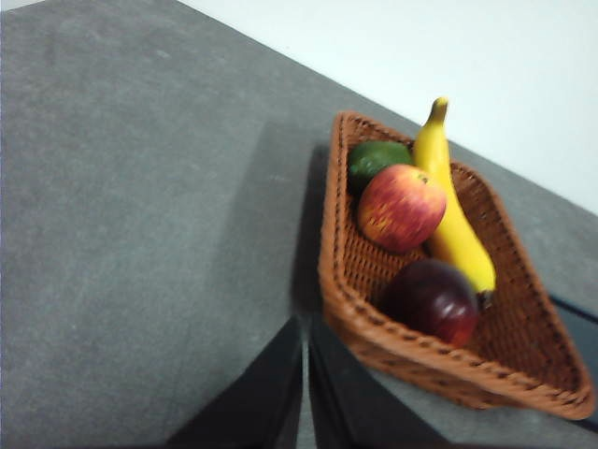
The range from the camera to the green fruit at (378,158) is 15.7 inches.
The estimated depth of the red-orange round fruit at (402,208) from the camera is 13.4 inches.
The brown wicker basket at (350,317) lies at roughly 8.9 inches from the camera.
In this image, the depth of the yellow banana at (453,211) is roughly 15.9 inches.
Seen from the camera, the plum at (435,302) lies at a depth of 10.6 inches.
